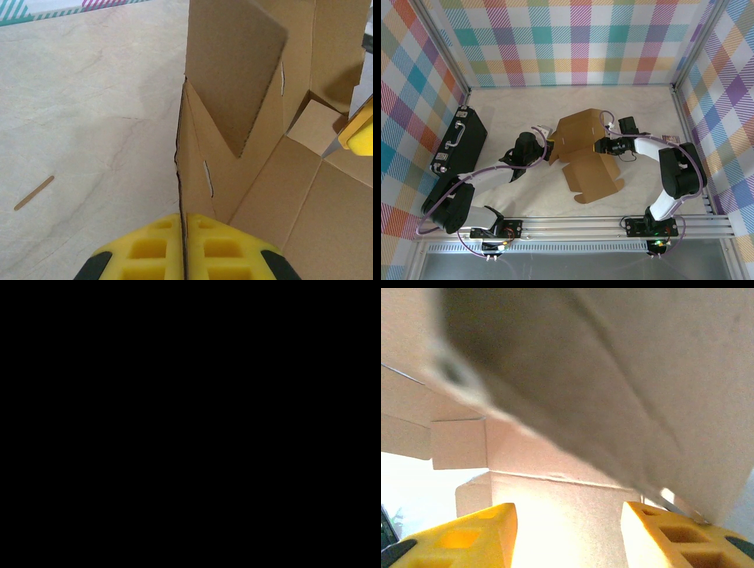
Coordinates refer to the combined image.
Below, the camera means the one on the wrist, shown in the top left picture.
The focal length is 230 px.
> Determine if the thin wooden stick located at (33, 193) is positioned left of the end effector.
Yes.
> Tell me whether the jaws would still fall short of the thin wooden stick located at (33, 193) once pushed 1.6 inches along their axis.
Yes.
